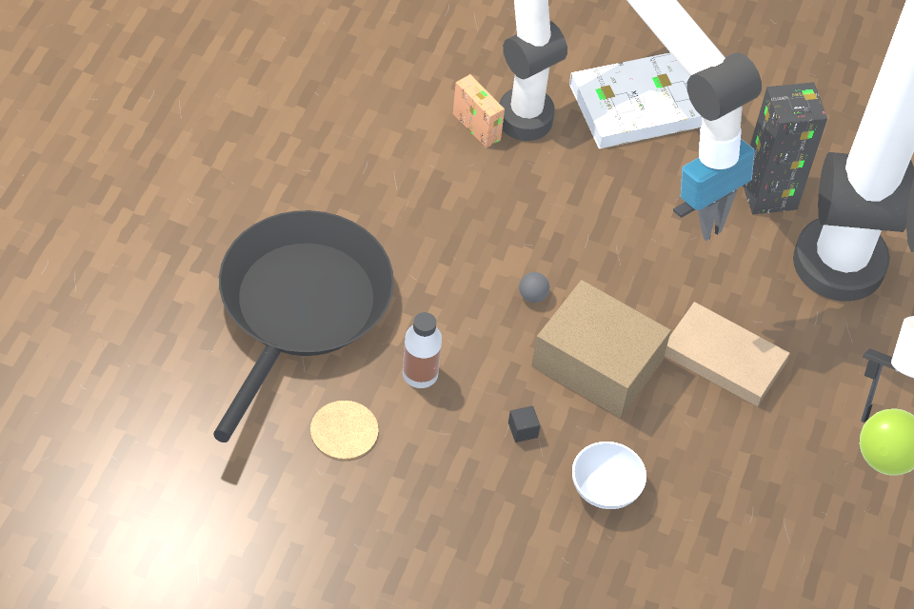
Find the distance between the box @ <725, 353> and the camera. 9.0 feet
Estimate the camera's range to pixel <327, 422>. 8.8 feet
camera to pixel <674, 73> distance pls 10.0 feet
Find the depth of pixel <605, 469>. 8.7 feet
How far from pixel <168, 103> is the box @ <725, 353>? 3.0 feet
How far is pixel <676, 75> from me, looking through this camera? 10.0 feet
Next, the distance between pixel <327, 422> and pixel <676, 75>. 2.6 feet
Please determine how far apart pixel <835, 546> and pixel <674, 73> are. 2.6 feet
